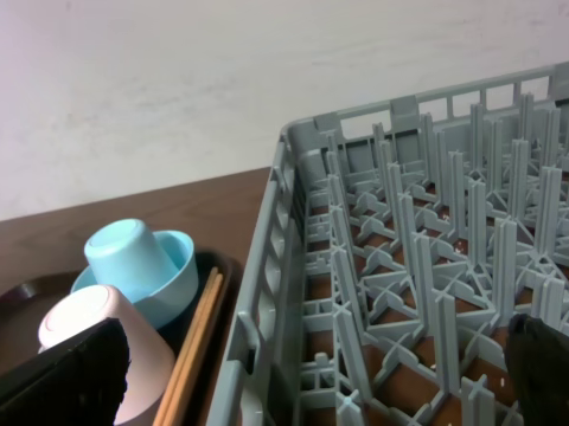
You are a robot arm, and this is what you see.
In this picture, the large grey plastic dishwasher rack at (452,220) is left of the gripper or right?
right
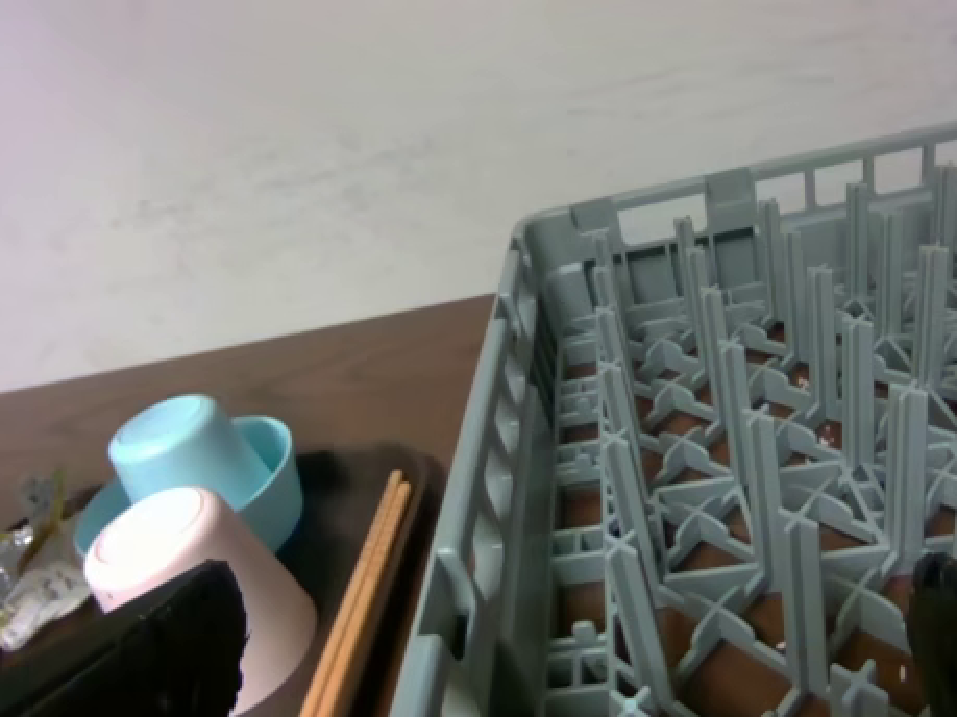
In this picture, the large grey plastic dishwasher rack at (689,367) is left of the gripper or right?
right
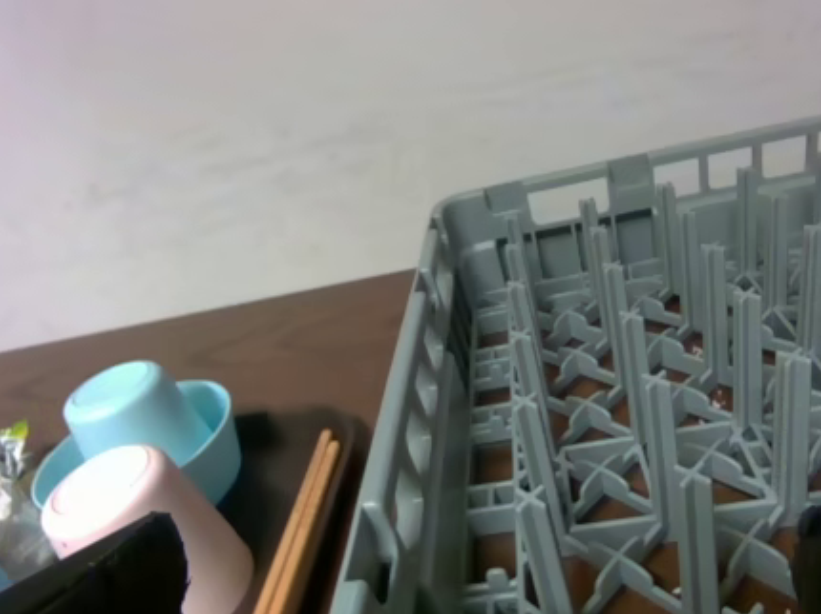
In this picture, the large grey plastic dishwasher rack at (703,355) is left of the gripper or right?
right
